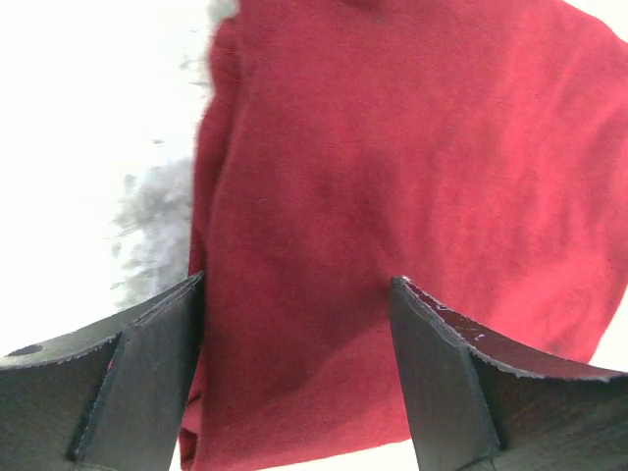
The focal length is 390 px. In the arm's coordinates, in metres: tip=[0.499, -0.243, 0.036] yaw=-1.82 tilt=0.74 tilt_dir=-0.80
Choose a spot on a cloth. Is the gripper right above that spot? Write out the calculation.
Cloth: at (437, 142)
Spot straight below the gripper: (297, 283)
Error right in the picture ≈ 0.062 m
Error up in the picture ≈ 0.054 m
Picture right, in the arm's axes = (cos(yaw), sin(yaw)) = (cos(-1.82), sin(-1.82)) = (-0.247, -0.969)
Picture up, in the arm's axes = (-sin(yaw), cos(yaw)) = (0.969, -0.247)
Move = error right * picture right + error up * picture up = 0.062 * (-0.247, -0.969) + 0.054 * (0.969, -0.247) = (0.037, -0.073) m
Target = tip + move = (0.499, -0.243) + (0.037, -0.073) = (0.536, -0.316) m
Length of the move = sqrt(0.037^2 + (-0.073)^2) = 0.082 m
Lined up (within 0.02 m)? 0.082 >= 0.02, so no
